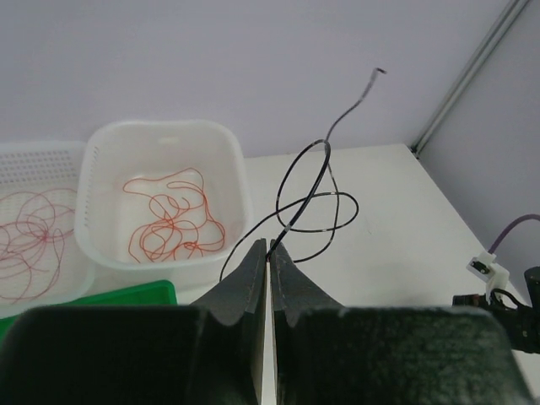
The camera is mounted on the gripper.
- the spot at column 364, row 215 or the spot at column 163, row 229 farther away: spot at column 364, row 215
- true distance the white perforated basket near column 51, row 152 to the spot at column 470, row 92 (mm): 1035
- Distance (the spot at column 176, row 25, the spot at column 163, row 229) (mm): 387
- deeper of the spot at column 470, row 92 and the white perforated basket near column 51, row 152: spot at column 470, row 92
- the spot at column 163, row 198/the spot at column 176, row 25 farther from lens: spot at column 163, row 198
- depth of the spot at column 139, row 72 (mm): 604
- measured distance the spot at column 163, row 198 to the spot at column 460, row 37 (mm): 794
